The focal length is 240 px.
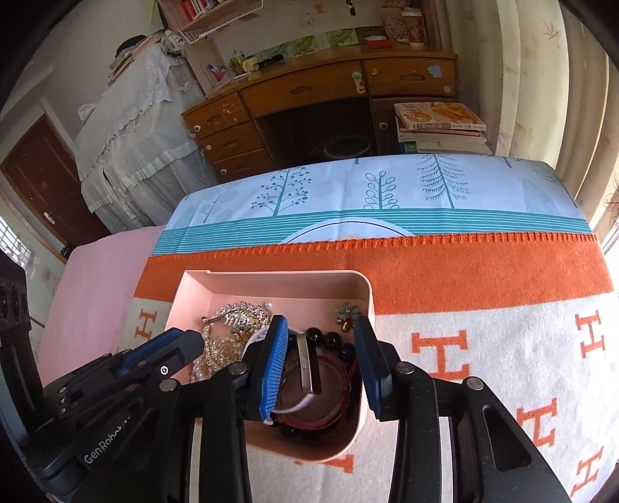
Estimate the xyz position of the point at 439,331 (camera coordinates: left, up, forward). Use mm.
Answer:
(-94, -51, 166)

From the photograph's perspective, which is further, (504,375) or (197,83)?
(197,83)

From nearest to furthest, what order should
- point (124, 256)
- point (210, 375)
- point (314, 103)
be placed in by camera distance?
point (210, 375), point (124, 256), point (314, 103)

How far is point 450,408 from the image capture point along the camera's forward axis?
0.064 meters

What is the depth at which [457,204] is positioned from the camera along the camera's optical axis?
22.5 cm

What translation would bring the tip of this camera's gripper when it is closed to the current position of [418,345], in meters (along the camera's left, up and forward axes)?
(-0.075, -0.025, 0.037)

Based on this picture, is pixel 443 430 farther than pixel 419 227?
No

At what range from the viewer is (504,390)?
0.122m

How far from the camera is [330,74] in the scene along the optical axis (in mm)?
650

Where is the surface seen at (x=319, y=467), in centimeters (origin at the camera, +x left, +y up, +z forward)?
(0.0, -15.3, 13.3)

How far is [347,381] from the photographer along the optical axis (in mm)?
147

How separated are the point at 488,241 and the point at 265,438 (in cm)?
26.1

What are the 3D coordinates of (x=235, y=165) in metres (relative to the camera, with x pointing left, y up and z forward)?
(0.440, 0.526, 1.101)

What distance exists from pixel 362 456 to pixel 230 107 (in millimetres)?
1143

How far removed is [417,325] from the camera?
0.174 metres

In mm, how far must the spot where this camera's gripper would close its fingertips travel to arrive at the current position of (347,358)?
47

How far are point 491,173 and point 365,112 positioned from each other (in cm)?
82.9

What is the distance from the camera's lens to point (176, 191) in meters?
1.156

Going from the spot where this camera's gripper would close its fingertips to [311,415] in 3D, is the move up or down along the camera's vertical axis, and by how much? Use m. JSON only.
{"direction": "down", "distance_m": 0.067}

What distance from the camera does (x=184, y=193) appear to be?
116.5cm

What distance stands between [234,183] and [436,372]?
38.7cm

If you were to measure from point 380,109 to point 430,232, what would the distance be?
0.784m

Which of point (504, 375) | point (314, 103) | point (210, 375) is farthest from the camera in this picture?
point (314, 103)

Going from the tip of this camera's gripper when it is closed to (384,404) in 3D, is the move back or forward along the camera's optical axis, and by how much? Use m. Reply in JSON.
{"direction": "back", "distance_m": 0.059}

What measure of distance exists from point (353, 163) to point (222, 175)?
110.3cm

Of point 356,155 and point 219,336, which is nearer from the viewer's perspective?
point 219,336

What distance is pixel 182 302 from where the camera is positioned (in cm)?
20.2
